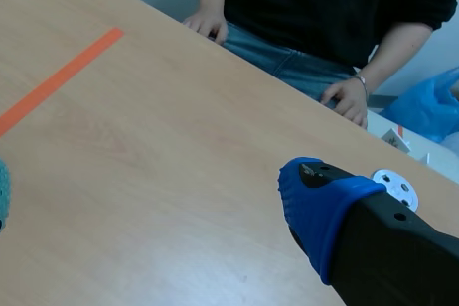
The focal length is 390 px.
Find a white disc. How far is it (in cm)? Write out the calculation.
Position in the image: (399, 188)
Endpoints: (377, 171), (419, 202)
Size in the image = sqrt((419 - 377)^2 + (202 - 171)^2) = 52 px
True size ≈ 7.8 cm
Depth = focal length * true size / size in the image = 390 * 7.8 / 52 = 58.5 cm
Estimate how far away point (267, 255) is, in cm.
44.2
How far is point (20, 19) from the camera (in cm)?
55.1
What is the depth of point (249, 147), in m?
0.54
